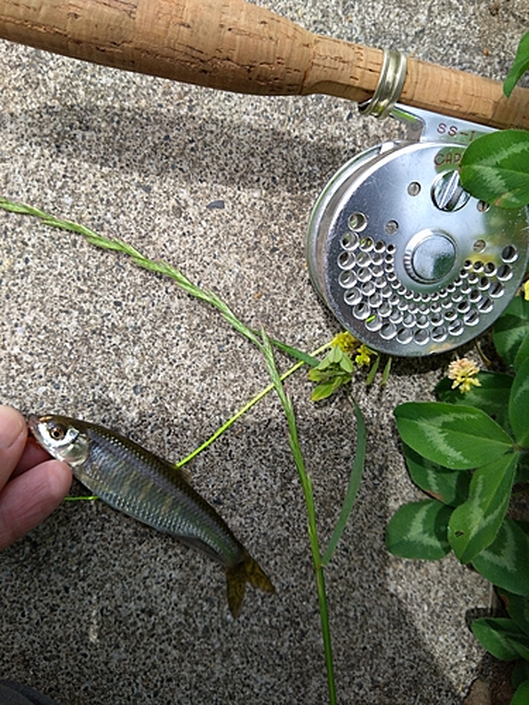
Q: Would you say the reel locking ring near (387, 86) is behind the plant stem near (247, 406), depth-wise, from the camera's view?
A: No.
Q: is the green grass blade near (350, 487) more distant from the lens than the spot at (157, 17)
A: Yes.
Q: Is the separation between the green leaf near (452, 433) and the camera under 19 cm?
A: No.
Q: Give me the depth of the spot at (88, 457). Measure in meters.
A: Maybe 0.326 m.
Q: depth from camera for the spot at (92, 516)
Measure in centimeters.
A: Roughly 33.9 cm.
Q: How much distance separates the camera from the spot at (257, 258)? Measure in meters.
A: Roughly 0.352 m from the viewpoint.
